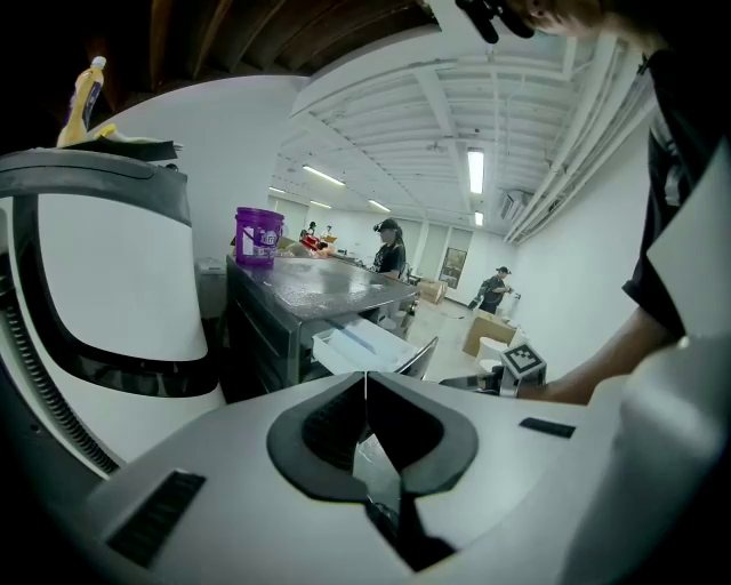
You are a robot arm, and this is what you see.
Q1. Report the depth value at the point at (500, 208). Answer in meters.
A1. 3.18 meters

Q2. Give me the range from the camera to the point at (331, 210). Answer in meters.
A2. 5.23 meters

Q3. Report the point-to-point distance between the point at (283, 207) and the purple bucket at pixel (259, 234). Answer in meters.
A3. 5.64 meters

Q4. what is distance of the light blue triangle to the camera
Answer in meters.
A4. light blue triangle not found

